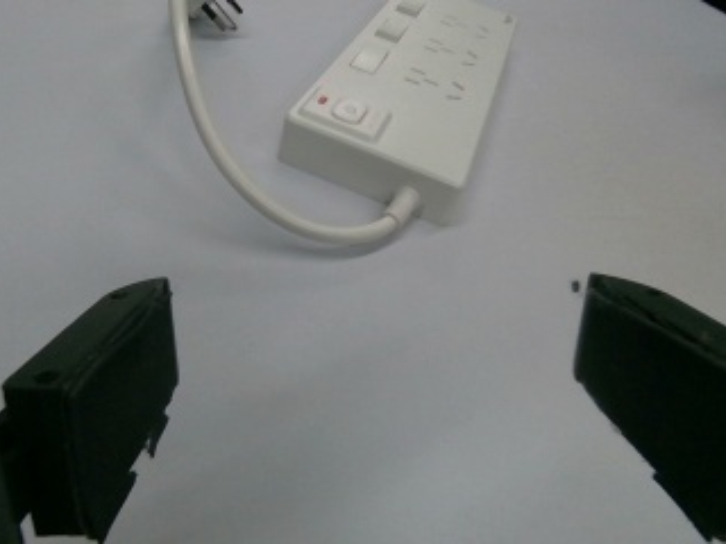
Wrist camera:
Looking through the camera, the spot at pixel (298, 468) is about 14.7 cm away.
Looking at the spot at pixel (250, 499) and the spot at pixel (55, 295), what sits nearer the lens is the spot at pixel (250, 499).
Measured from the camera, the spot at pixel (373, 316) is 19.0 cm away.
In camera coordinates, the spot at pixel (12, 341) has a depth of 14.9 cm.
